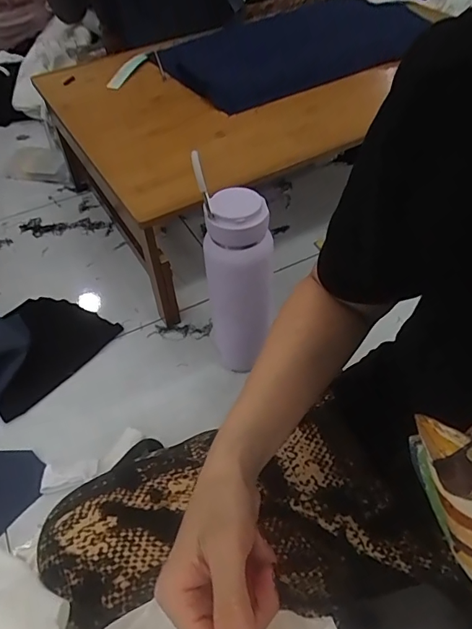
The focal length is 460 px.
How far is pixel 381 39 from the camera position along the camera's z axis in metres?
0.83

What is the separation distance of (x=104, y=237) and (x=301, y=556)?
2.097 feet

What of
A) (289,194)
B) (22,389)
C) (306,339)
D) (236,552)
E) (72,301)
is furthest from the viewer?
(289,194)

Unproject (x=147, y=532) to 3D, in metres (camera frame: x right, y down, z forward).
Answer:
(-0.072, 0.178, 0.375)

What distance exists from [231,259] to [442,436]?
0.931ft

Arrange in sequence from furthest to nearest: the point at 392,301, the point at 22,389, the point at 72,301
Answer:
the point at 72,301, the point at 22,389, the point at 392,301

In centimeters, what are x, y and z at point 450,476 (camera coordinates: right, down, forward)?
(13.2, 9.9, 28.3)

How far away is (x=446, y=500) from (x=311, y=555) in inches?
5.69

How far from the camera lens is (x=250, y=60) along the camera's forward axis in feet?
2.59

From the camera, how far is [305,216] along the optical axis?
32.81 inches

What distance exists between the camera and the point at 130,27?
83.7 centimetres

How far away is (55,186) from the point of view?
36.76 inches

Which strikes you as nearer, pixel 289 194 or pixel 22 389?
pixel 22 389

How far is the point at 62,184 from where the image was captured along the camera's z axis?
0.94 m

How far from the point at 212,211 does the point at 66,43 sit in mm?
1005

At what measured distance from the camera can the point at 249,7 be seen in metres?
0.98

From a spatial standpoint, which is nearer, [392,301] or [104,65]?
[392,301]

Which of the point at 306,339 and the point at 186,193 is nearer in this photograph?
the point at 306,339

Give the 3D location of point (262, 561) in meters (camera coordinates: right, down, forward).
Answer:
(0.016, 0.148, 0.277)

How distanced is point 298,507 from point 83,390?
35.1 centimetres

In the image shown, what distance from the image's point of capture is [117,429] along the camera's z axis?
0.58 meters

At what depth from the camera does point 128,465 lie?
543mm

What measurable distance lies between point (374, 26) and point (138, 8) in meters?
0.43
